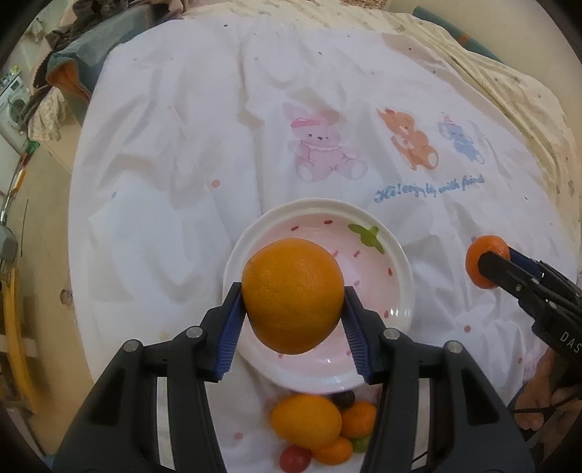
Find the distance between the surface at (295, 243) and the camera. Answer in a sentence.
In this image, the depth of the surface at (295, 243) is roughly 111 millimeters.

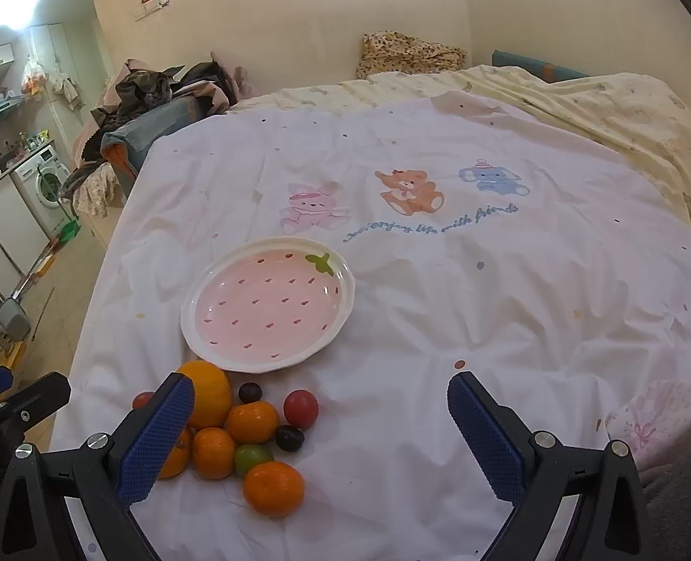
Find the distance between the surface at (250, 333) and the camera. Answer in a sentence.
In this image, the depth of the surface at (250, 333) is roughly 327 millimeters.

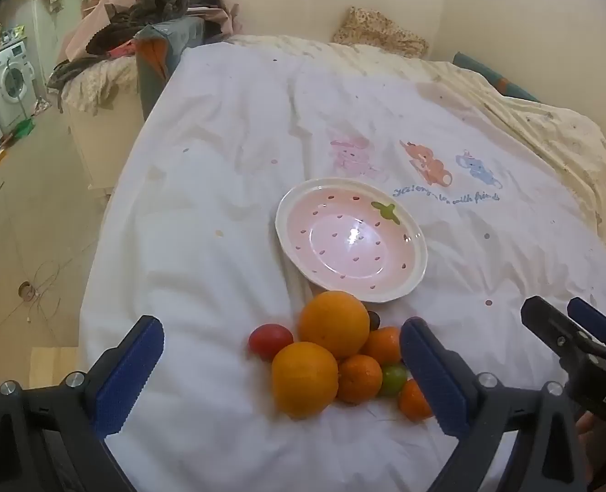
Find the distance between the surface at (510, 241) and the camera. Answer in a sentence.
In this image, the depth of the surface at (510, 241) is roughly 389 millimeters.

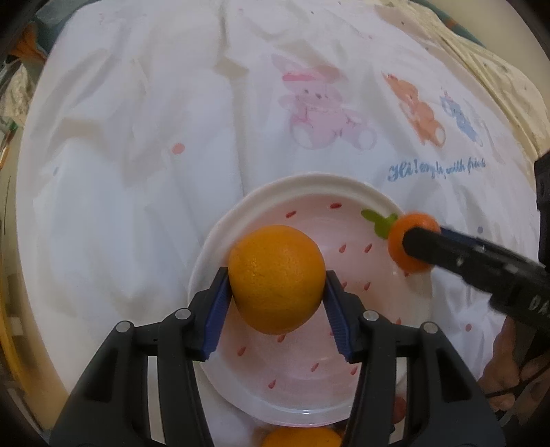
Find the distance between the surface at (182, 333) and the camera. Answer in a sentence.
In this image, the depth of the surface at (182, 333) is roughly 65 millimeters.

